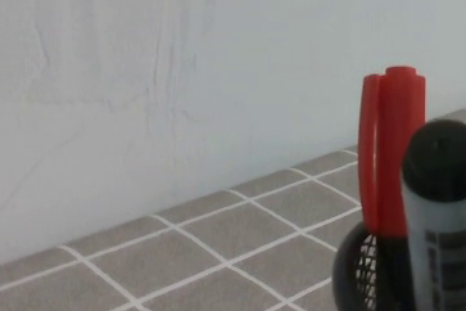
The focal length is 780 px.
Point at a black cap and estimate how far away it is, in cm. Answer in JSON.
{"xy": [446, 165], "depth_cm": 12.9}
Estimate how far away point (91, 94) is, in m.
0.352
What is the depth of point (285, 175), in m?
0.445
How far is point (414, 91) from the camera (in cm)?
17.7
